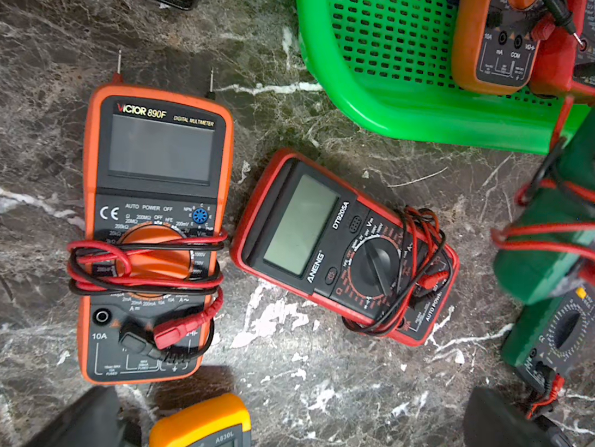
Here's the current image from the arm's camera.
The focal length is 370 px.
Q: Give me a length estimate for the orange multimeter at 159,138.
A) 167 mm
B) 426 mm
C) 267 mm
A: A
